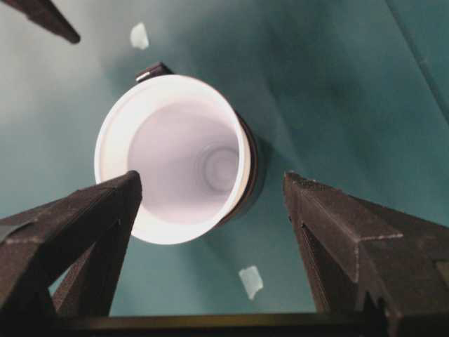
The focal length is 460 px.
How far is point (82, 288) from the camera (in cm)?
11.7
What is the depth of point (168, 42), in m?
0.308
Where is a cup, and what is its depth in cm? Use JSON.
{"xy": [175, 157], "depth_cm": 26.7}
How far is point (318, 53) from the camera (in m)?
0.289
